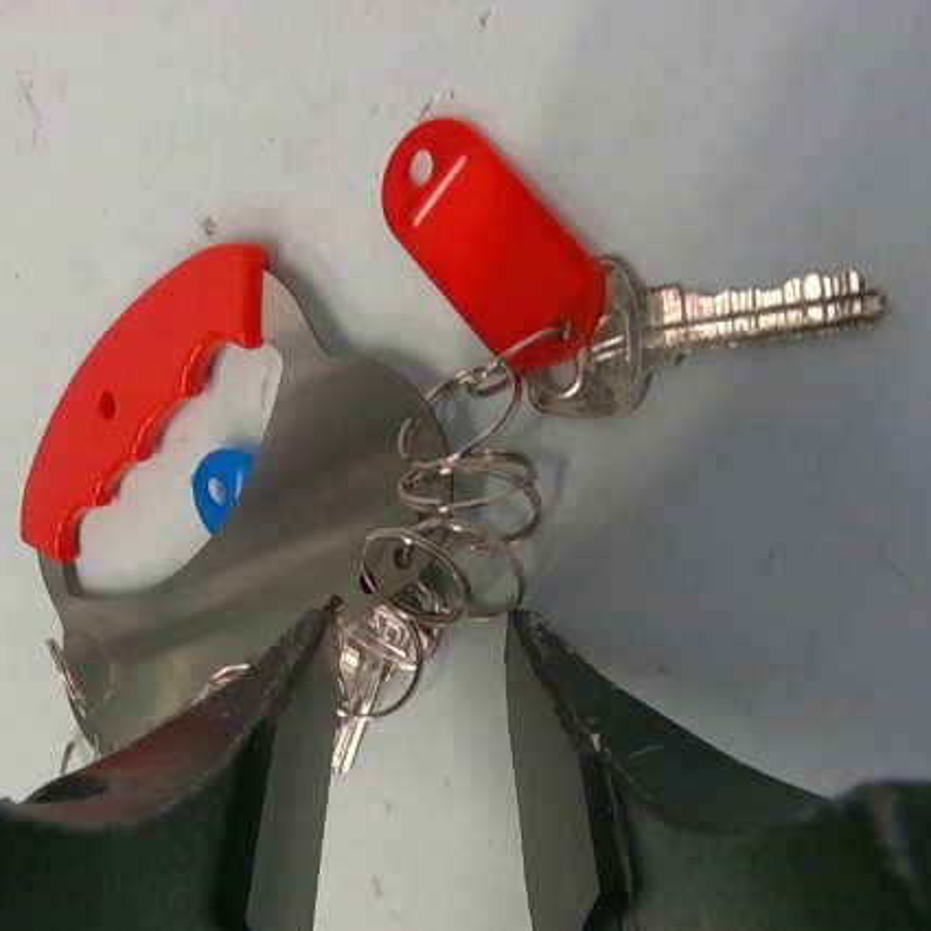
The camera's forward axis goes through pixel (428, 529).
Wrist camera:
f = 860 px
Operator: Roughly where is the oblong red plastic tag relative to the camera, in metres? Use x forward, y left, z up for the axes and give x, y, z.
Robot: (0.134, -0.017, 0.043)
